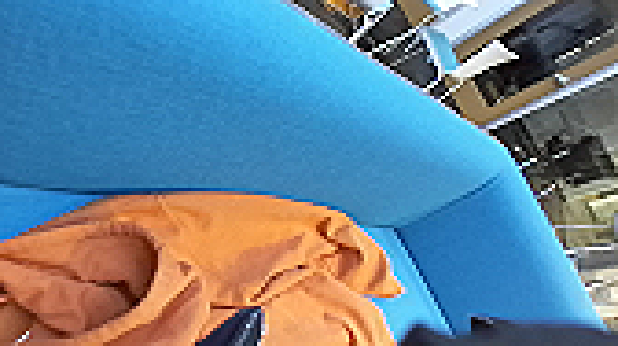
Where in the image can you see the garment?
(229,248)

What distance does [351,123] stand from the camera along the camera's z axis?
1.537 ft
